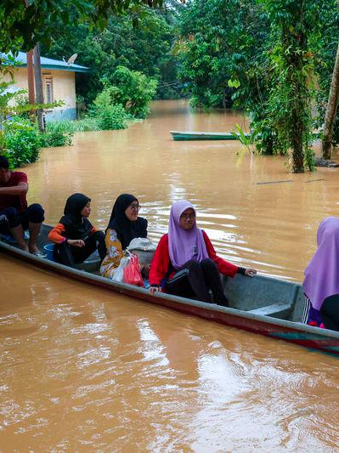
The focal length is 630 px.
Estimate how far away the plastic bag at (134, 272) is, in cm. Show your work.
Opposite edges: (131, 253), (137, 286)
Physical span: about 32.4 cm
Span in pixels = sqrt((137 - 131)^2 + (286 - 253)^2) = 34 px
Depth = focal length * physical span / span in pixels = 630 * 32.4 / 34 = 600.4 cm
